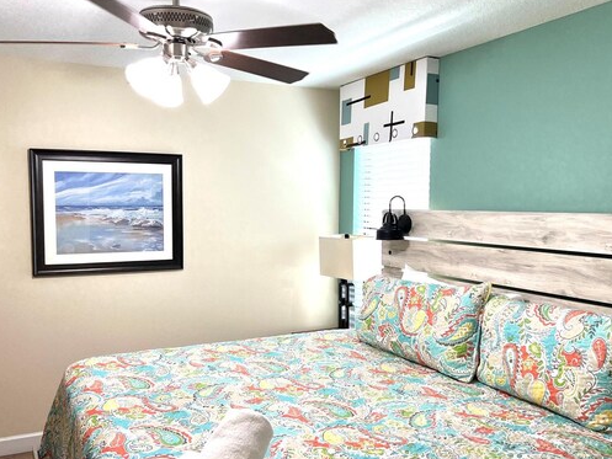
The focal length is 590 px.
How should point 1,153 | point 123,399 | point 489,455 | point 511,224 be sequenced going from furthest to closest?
point 1,153, point 511,224, point 123,399, point 489,455

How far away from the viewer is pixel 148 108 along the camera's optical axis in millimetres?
3832

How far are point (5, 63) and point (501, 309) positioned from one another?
307 cm

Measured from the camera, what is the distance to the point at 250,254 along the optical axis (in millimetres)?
4230

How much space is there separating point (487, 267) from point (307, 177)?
5.78 feet

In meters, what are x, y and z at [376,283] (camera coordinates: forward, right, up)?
(3.26, 0.39, -0.30)

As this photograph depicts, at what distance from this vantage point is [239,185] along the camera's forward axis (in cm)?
416

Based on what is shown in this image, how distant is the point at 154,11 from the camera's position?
1.99m

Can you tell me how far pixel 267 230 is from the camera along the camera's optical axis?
4.29m

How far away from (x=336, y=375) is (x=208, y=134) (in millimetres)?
2066

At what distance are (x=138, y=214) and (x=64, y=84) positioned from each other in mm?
918

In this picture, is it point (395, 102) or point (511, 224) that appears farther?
point (395, 102)

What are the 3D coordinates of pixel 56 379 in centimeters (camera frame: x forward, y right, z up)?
(365, -158, -95)

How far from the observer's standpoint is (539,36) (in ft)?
9.50

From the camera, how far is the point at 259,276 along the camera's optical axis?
14.0ft

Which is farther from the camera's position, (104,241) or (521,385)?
(104,241)

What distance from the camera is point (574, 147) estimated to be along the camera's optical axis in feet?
9.01

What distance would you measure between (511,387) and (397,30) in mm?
1806

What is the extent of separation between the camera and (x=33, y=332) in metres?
3.57

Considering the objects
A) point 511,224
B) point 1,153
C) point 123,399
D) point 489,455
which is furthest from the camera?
point 1,153

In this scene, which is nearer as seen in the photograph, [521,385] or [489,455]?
[489,455]

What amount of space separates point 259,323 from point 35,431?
1.62m

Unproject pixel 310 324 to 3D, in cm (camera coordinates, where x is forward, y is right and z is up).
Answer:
(451, 4, -73)
